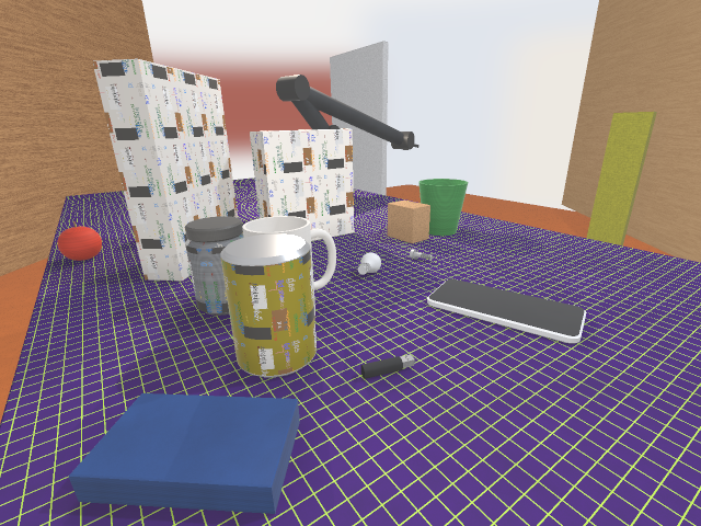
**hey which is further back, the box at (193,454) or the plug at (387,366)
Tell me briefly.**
Farther: the plug

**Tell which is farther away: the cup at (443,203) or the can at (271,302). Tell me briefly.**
Looks like the cup.

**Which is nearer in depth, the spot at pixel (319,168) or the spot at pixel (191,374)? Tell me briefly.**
The spot at pixel (191,374) sits closer.

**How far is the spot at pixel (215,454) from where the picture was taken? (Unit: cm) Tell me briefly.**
I'd say 21.5 cm.

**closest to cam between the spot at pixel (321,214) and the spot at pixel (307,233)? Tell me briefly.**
Closer: the spot at pixel (307,233)

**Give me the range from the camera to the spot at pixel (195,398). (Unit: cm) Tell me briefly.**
Around 26.1 cm.

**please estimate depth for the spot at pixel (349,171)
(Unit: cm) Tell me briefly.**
Roughly 68.7 cm from the viewpoint.

